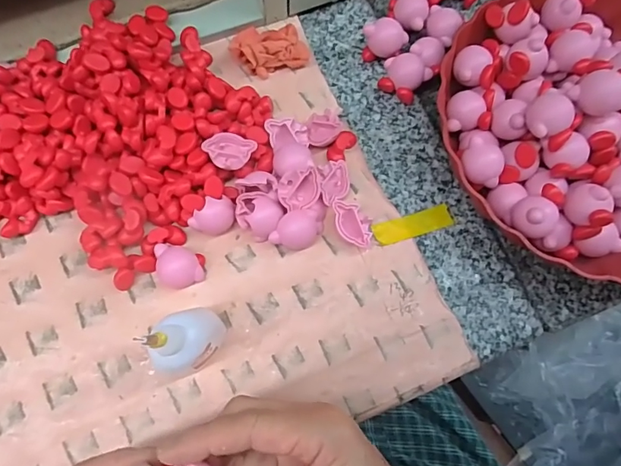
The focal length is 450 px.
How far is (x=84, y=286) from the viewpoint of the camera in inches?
12.45

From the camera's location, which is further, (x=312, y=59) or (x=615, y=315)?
(x=615, y=315)

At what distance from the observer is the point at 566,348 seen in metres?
1.00

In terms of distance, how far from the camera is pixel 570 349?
1007 mm

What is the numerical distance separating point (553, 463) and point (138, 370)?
0.89 m

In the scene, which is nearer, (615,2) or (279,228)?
(279,228)

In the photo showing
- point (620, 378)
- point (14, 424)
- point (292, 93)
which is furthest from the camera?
point (620, 378)

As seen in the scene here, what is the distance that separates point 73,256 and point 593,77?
1.246ft

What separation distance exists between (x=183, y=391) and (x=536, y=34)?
0.38 m

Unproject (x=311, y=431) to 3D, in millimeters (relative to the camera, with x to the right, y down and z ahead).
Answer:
(0, 99, 226)

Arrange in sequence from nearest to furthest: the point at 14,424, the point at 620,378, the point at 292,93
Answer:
the point at 14,424 < the point at 292,93 < the point at 620,378

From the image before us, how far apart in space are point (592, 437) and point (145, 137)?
109.7 cm

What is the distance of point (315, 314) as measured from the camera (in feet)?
1.04

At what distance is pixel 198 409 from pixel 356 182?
19.6cm

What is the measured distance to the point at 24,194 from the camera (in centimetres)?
32.1

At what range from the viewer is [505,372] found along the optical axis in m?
0.95

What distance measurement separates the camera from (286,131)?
34.5 centimetres

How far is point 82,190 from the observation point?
0.31 metres

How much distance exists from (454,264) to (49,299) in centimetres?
29.0

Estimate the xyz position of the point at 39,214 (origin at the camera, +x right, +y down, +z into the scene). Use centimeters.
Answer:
(-19.6, -1.3, 32.8)

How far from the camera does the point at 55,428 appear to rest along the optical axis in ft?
0.96

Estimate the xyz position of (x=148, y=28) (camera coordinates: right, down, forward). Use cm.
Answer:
(-12.8, -16.1, 35.8)

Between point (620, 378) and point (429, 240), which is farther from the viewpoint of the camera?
point (620, 378)
